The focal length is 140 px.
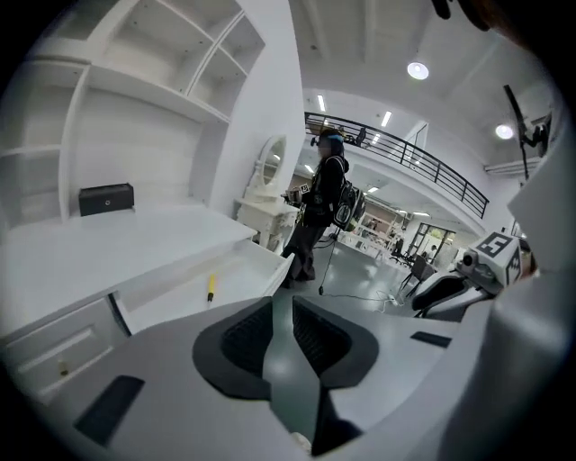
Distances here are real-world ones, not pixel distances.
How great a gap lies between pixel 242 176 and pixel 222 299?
113.9 cm

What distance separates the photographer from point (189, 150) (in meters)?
0.649

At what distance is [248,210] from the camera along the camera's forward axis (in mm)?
1255

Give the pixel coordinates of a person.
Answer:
(325, 203)

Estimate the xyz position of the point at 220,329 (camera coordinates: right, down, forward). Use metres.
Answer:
(-0.037, 0.054, 0.060)

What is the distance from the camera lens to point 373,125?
3.978 metres

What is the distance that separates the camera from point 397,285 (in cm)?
234.5

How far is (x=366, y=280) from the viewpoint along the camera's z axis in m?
2.235

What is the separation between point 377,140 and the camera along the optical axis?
3188 mm

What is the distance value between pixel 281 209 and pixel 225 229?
95.8 cm

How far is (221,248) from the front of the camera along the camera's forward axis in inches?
22.04

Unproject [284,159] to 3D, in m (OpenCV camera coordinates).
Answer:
(-0.036, -1.027, 1.831)

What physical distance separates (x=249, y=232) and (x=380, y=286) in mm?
2654

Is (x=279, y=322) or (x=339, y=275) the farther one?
(x=339, y=275)

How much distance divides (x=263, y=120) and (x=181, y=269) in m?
1.386

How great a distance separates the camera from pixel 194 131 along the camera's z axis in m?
0.614

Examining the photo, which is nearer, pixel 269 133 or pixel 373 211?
pixel 269 133

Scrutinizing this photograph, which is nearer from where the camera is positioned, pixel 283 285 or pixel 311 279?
pixel 283 285
